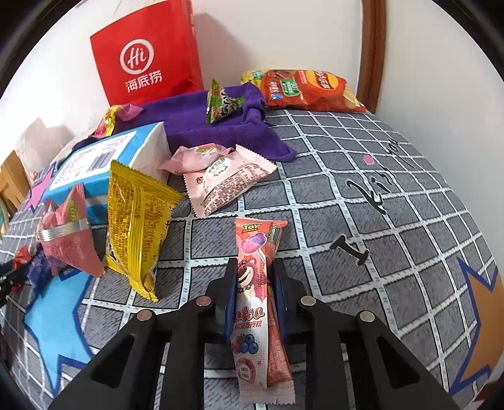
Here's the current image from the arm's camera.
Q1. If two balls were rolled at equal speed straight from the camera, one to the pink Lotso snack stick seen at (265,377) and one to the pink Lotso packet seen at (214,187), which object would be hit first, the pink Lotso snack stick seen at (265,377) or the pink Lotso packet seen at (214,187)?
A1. the pink Lotso snack stick

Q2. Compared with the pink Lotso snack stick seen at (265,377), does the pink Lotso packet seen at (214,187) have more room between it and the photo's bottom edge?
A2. yes

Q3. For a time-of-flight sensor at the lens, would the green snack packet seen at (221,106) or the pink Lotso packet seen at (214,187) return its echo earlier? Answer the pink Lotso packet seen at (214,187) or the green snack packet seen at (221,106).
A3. the pink Lotso packet

